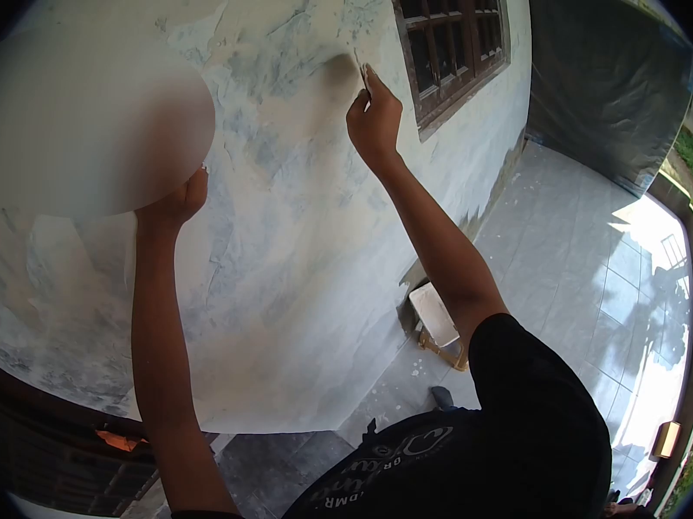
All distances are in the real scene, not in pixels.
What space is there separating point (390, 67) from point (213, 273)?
0.50 meters

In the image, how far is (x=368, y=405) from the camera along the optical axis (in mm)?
1359

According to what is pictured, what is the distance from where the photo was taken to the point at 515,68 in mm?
989

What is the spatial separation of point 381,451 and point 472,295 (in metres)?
0.26

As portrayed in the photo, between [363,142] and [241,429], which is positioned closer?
[363,142]

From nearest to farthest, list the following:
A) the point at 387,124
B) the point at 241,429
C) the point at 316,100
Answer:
1. the point at 387,124
2. the point at 316,100
3. the point at 241,429

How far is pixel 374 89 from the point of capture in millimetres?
288

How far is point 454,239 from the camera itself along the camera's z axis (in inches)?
12.59

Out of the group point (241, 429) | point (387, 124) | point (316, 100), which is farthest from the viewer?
point (241, 429)

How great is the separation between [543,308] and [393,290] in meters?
1.16

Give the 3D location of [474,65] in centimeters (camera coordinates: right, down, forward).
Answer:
(47.4, -72.5, 70.7)

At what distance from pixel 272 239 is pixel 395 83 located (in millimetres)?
397

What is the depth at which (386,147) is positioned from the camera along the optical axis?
1.044 ft

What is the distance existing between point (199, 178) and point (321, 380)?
2.610ft

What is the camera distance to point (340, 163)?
46.2 cm

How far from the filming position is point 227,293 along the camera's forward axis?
0.40 metres

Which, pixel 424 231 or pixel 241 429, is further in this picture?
pixel 241 429

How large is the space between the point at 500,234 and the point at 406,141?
1.49m

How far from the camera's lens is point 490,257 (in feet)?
5.37

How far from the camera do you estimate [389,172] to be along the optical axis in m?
0.33

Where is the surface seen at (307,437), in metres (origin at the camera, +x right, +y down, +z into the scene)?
(-0.236, 1.086, 1.345)

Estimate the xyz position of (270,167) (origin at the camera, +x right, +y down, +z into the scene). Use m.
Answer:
(-0.110, -0.133, 0.359)

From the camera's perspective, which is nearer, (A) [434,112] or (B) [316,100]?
(B) [316,100]
